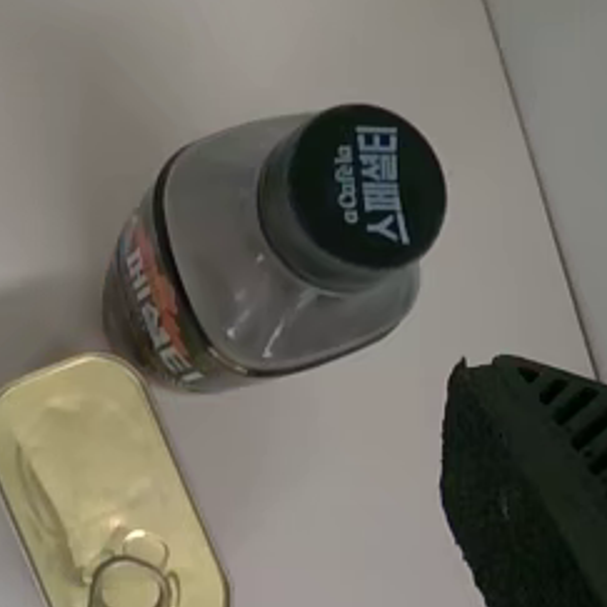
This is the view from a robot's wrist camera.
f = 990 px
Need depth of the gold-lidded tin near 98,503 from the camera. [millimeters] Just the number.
304
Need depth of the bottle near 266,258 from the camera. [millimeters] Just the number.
230
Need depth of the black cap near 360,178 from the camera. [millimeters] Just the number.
215
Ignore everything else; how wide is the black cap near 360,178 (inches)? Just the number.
1.6
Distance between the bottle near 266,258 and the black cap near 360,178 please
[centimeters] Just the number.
3.0
